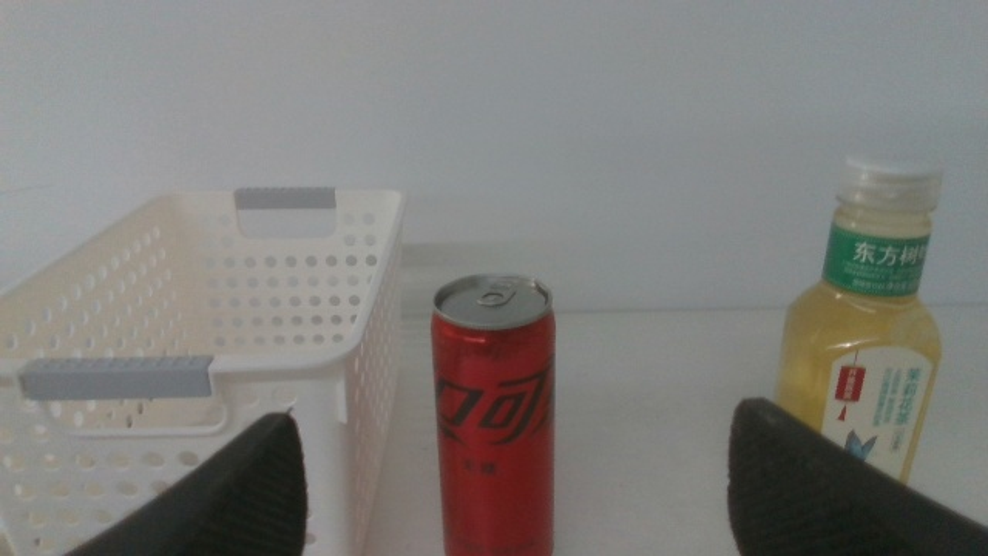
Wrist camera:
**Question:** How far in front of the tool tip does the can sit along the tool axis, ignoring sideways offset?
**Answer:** 15.3 cm more.

